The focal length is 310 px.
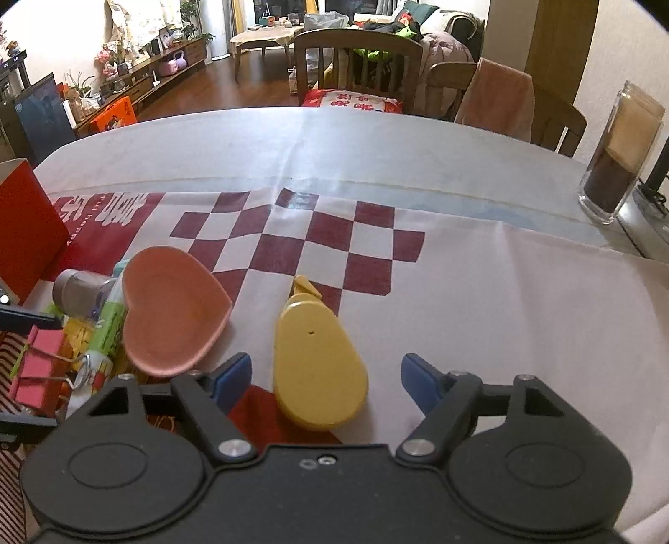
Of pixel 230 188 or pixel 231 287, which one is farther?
pixel 230 188

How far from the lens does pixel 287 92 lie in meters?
2.319

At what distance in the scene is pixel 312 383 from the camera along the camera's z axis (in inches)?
6.00

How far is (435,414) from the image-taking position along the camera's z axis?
0.230 ft

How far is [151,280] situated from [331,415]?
0.409ft

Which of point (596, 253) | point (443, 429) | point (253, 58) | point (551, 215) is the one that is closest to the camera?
point (443, 429)

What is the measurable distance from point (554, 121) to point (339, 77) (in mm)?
1164

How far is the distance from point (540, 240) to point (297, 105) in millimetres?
2349

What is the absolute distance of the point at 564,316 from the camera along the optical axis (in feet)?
0.628

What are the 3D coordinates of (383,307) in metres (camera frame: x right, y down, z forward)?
(0.036, 0.014, 0.201)

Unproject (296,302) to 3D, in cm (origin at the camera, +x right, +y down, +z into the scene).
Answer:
(-1.8, 0.9, 17.9)

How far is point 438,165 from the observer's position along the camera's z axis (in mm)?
304

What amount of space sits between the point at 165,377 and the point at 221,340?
0.041 metres

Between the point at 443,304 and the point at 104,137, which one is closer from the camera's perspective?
the point at 443,304

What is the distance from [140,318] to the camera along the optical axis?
6.07 inches

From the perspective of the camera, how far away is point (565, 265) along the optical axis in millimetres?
220

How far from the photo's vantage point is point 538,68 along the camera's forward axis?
119.5 cm

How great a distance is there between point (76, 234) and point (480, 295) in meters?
0.394

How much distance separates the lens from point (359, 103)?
33.02 inches

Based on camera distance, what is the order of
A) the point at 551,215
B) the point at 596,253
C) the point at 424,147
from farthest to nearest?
the point at 424,147, the point at 551,215, the point at 596,253

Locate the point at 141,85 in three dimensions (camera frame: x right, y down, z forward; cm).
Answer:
(-184.2, -198.8, 219.6)

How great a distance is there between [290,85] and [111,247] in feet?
8.468

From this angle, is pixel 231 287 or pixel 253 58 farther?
pixel 253 58
